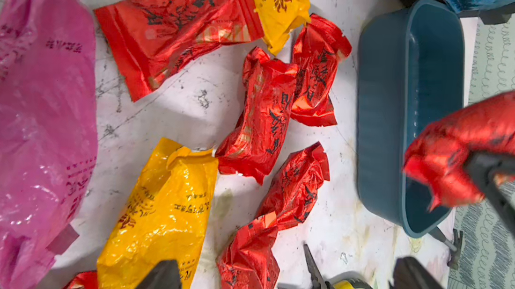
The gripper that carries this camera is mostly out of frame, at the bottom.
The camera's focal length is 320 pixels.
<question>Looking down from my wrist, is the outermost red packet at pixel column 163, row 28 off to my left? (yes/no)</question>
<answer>Yes.</answer>
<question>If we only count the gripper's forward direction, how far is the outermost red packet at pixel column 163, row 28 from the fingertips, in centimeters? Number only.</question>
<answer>13.3</answer>
